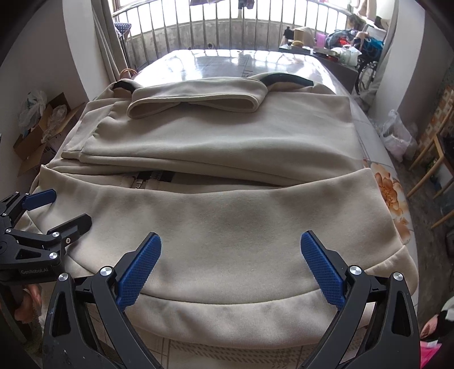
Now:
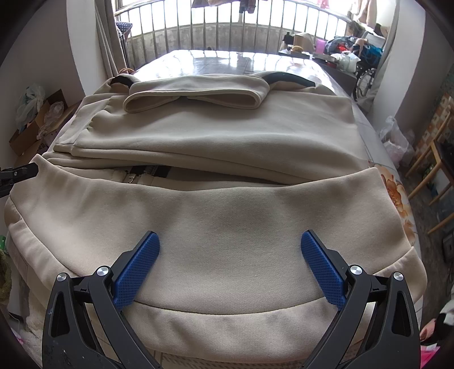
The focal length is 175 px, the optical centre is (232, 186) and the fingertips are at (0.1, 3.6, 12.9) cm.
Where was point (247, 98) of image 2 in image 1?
[245, 102]
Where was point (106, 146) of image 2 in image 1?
[113, 153]
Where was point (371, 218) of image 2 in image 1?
[363, 217]
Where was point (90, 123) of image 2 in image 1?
[96, 130]
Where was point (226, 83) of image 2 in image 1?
[225, 88]
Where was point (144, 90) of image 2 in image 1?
[146, 97]
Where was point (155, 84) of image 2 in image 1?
[157, 89]
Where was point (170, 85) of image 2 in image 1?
[171, 90]
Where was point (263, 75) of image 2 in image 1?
[261, 77]
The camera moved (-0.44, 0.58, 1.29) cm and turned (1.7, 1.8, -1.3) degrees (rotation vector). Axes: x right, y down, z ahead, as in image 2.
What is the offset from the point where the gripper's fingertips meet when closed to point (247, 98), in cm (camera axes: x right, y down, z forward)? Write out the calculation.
Same point in image 1: (245, 102)
Lens distortion: small
Corrected for the turn = (245, 102) rotated by (-1.7, -1.8, 1.3) degrees = (241, 109)
Disparity in y = 109 − 98 = 11 px
Pixels from centre = 109 − 186 = -77 px
Depth = (focal length × move down − pixels from centre × move ahead) ÷ disparity = (175 × 0.58 − (-77) × 1.29) ÷ 11 = (101.5 − (-99.33)) ÷ 11 = 200.83 ÷ 11 = 18.3 cm
Right of the camera ≈ 1.8 cm
Down from the camera ≈ -10.1 cm
Offset = (right, down, depth) − fingertips = (1.8, -10.1, 18.3) − (0.1, 3.6, 12.9) = (1.7, -13.7, 5.4) cm
Between the fingers? no
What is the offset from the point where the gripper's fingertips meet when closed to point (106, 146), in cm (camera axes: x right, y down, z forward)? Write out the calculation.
Same point in image 1: (113, 153)
Lens distortion: too large to triangulate
Estimated depth ≈ 13.8 cm
Right of the camera ≈ -12.6 cm
Down from the camera ≈ -4.0 cm
Offset = (right, down, depth) − fingertips = (-12.6, -4.0, 13.8) − (0.1, 3.6, 12.9) = (-12.7, -7.6, 0.9) cm
Between the fingers? no
